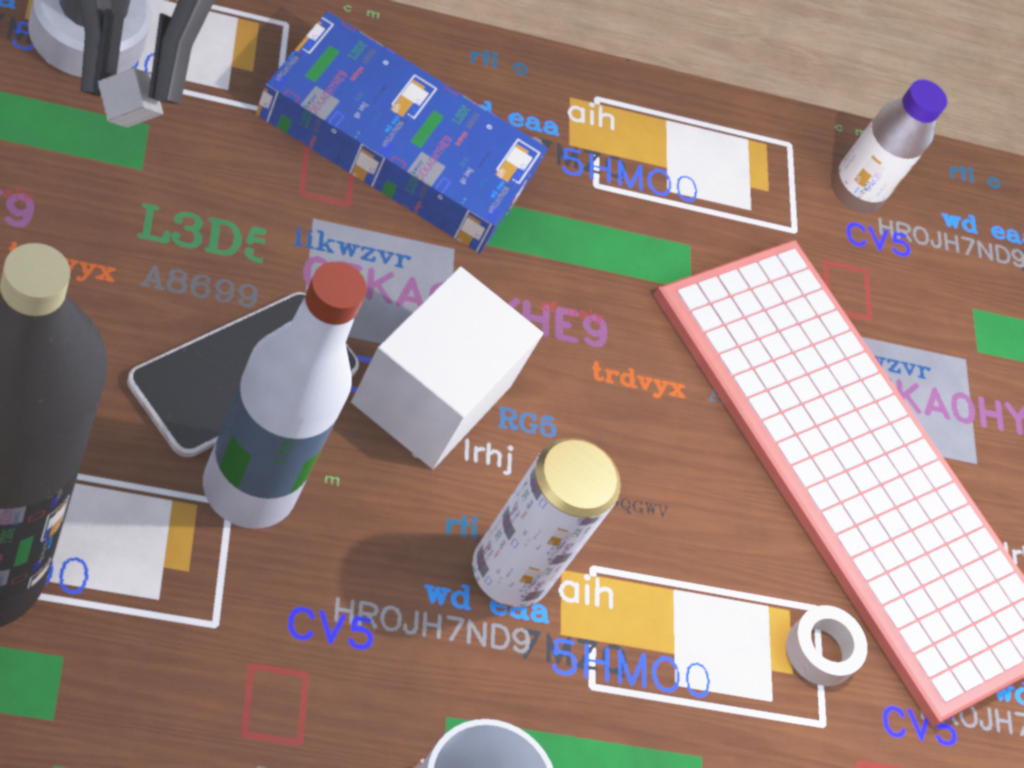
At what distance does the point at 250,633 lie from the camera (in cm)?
122.7

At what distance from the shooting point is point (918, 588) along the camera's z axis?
1.384 m

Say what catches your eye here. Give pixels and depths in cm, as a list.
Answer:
- box (401, 131): 141.8 cm
- cube (128, 98): 95.9 cm

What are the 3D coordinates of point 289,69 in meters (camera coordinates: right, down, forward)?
(-0.154, -0.218, 1.415)

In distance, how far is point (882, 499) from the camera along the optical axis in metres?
1.409

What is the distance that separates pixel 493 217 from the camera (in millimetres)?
1405

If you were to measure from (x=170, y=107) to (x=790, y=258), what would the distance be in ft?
1.508

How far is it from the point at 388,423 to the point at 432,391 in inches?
2.44

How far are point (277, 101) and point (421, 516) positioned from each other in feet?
1.038

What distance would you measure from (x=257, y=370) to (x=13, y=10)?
414 mm

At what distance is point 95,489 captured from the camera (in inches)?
48.97

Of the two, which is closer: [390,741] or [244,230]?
[390,741]

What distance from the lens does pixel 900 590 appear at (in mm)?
1375

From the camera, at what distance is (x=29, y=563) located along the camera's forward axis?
44.14 inches

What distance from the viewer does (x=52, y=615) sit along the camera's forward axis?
1.194 m

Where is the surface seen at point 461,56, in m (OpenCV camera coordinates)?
(-0.038, -0.244, 1.521)

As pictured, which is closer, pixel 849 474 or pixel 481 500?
pixel 481 500

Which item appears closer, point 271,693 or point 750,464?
point 271,693
